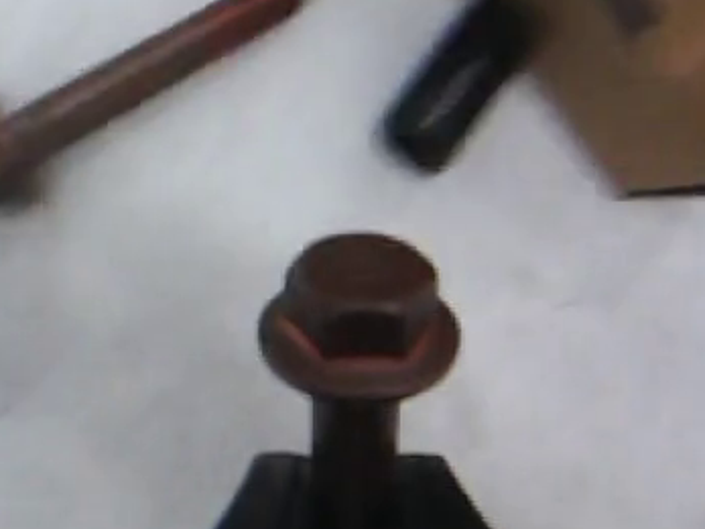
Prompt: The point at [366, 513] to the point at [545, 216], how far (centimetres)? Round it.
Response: 18 centimetres

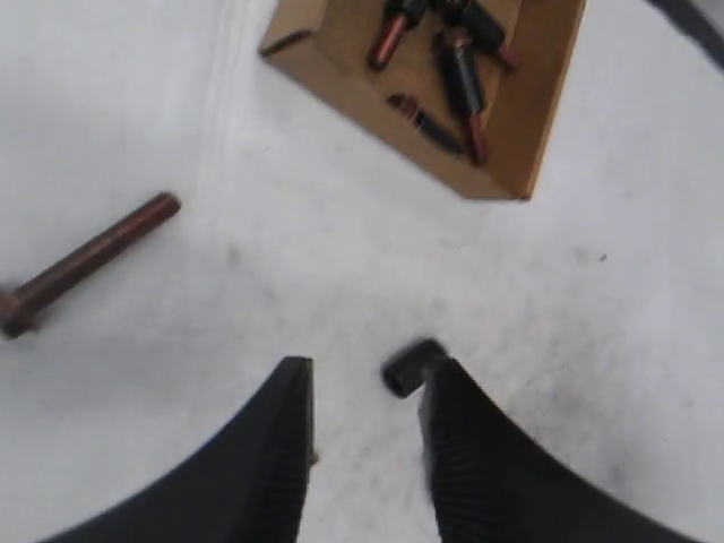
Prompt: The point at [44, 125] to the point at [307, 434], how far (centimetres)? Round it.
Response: 15 centimetres

